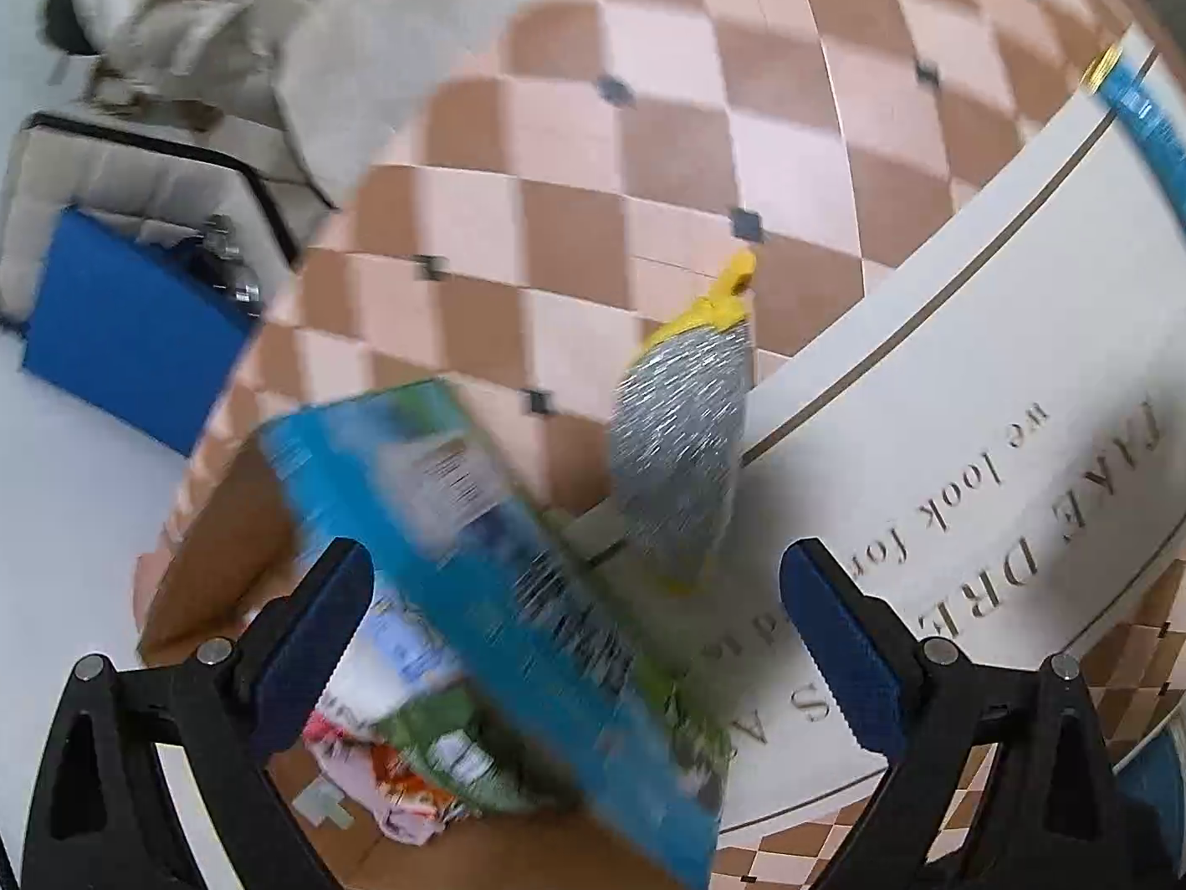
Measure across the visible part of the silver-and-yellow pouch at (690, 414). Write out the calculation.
Actual span ≈ 4.9 cm
Endpoints: (614, 403), (745, 423)
Apparent span = sqrt((745 - 614)^2 + (423 - 403)^2) = 133 px
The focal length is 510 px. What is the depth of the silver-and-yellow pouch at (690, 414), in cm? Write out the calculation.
Depth = focal length * actual span / apparent span = 510 * 4.9 / 133 = 18.8 cm
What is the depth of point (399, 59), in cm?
54.1
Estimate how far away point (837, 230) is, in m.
0.17
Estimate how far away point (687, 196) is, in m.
0.19
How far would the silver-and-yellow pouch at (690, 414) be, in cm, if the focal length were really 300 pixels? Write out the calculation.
Depth = focal length * actual span / apparent span = 300 * 4.9 / 133 = 11.1 cm
